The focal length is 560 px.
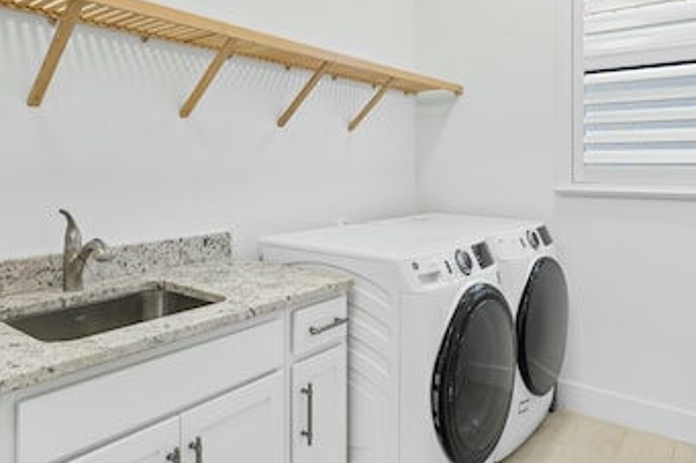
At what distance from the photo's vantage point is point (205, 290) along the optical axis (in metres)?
1.68

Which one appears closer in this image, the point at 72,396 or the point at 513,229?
the point at 72,396

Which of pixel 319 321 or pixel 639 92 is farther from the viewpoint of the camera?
pixel 639 92

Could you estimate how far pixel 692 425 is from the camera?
267 centimetres

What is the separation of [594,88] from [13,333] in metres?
2.61

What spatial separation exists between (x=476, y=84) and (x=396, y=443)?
197 cm

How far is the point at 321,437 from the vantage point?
180cm

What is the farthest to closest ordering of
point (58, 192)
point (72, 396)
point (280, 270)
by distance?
point (280, 270) > point (58, 192) > point (72, 396)

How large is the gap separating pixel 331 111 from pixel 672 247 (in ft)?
5.39

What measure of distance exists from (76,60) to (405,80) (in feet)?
5.11

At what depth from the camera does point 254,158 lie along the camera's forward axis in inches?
89.5

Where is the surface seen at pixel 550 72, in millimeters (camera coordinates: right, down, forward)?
(1001, -808, 2811)

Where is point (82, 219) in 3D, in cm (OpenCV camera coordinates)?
(-83, -4, 170)

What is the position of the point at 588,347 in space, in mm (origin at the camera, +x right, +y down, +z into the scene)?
(1147, 539, 2891)

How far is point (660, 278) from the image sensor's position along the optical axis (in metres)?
2.68

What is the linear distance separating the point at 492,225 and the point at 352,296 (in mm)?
1041

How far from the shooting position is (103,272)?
175cm

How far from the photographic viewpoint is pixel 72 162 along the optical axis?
1659 mm

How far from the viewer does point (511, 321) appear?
221 centimetres

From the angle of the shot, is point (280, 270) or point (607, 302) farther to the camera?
point (607, 302)

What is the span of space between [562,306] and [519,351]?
0.42 m

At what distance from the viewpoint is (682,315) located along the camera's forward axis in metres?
2.65

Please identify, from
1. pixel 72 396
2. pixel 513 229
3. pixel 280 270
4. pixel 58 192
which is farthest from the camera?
pixel 513 229
